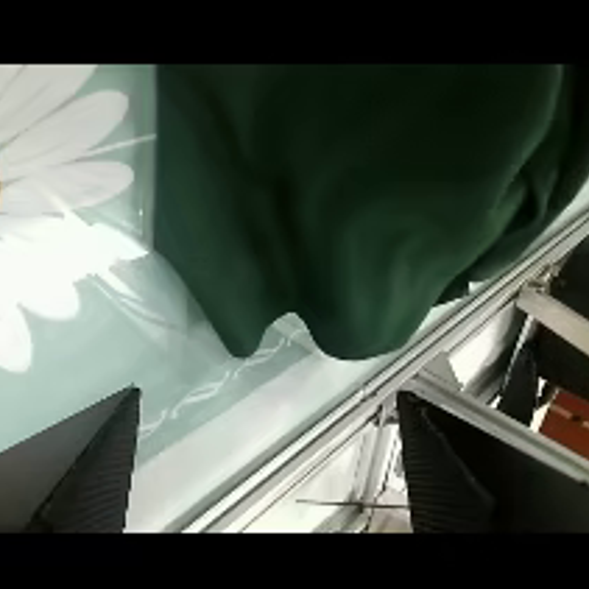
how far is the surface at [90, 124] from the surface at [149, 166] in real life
2.5 cm

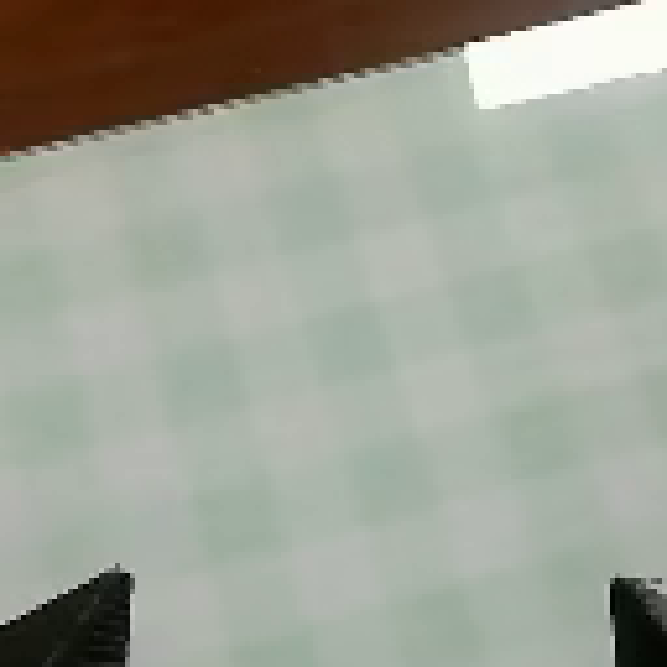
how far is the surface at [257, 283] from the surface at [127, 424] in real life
9.9 cm

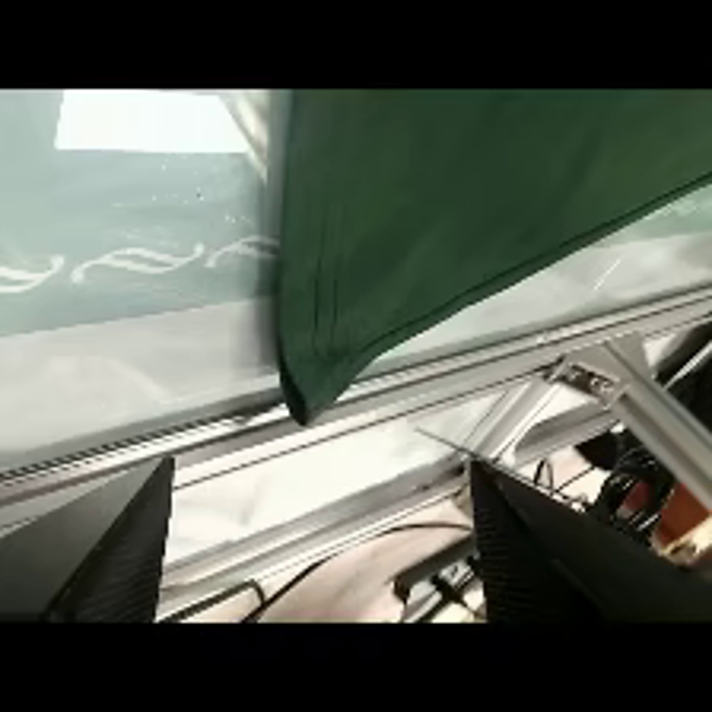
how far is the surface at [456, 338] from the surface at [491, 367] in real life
5.5 cm

